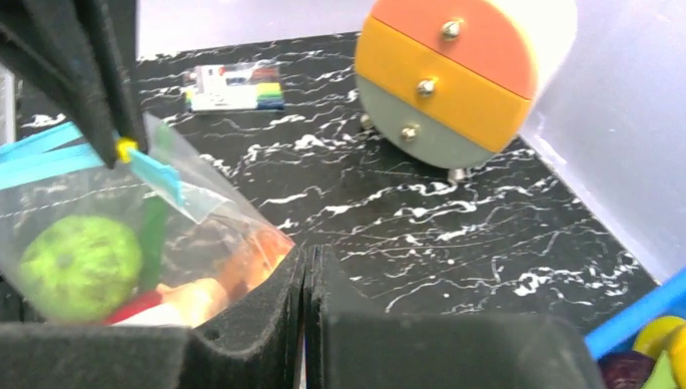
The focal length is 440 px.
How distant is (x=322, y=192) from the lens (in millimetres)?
572

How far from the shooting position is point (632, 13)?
1.844 ft

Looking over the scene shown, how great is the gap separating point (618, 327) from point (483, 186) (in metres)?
0.292

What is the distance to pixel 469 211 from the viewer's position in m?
0.597

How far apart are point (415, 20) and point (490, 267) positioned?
30.9 cm

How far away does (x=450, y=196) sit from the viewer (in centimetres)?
60.9

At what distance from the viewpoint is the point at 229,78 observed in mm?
679

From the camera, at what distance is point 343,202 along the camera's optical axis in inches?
22.37

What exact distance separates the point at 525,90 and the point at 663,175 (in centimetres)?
25.4

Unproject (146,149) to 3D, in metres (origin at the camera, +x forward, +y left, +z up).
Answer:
(0.206, 0.094, 0.021)

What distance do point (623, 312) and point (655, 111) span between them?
0.314 meters

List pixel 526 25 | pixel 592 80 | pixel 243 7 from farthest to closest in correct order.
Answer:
pixel 243 7 → pixel 592 80 → pixel 526 25

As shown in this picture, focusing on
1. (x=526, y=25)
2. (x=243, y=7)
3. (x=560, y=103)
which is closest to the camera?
(x=526, y=25)

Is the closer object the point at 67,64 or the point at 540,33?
the point at 67,64

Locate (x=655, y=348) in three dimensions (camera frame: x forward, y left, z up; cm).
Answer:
(43.5, -31.2, -15.4)

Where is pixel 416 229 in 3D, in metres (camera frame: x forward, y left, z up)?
(0.561, -0.093, -0.045)

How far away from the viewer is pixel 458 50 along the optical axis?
1.611 feet

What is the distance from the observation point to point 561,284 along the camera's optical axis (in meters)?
0.545

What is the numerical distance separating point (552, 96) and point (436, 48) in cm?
29.0

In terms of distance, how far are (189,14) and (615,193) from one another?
2.348 ft

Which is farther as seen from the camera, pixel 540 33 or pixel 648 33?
pixel 648 33

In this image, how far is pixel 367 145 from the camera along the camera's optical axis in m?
0.645
